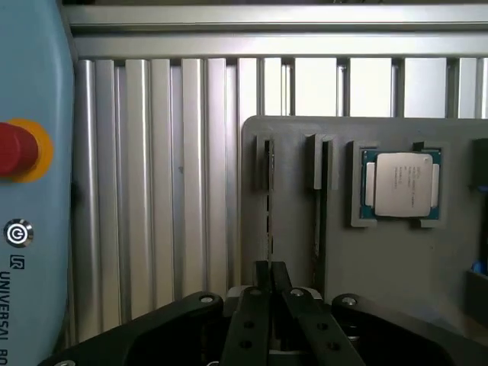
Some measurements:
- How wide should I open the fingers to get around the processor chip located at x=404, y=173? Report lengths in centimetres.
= 3.8
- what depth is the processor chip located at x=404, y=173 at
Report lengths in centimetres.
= 19.6
